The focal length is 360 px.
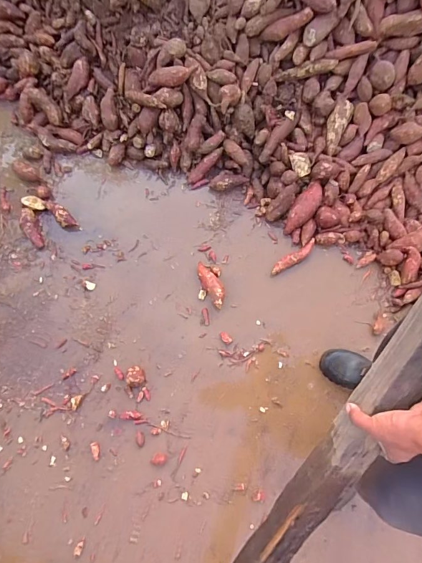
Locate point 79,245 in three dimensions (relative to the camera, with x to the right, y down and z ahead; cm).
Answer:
(-49.6, -13.6, 137.0)

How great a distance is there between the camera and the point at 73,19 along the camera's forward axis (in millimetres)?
1424

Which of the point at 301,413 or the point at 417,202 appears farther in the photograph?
the point at 417,202

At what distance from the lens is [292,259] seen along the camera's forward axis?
133.4cm

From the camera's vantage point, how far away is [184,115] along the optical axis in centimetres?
142.9

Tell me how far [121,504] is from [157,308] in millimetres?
622

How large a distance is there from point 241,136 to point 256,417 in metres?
1.046

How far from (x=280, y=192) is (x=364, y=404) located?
964mm

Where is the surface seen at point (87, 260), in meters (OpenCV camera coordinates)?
(-0.458, -0.076, 1.350)

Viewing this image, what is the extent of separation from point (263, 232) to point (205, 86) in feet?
1.952

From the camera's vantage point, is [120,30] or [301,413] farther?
[120,30]

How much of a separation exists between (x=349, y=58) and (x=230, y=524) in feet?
5.355

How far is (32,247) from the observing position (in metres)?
1.366

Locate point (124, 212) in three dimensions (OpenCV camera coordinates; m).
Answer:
(-0.337, -0.268, 1.423)

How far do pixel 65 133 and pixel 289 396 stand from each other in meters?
1.358

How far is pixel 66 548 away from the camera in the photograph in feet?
3.495

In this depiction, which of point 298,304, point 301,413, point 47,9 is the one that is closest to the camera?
point 301,413

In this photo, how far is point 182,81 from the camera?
135.7 cm

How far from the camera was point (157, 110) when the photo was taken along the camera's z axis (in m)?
1.396

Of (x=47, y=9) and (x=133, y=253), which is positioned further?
(x=47, y=9)

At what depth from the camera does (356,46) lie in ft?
4.329

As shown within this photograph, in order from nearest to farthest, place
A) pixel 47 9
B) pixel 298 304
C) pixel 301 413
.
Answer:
pixel 301 413, pixel 298 304, pixel 47 9

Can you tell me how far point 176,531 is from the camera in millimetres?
1082
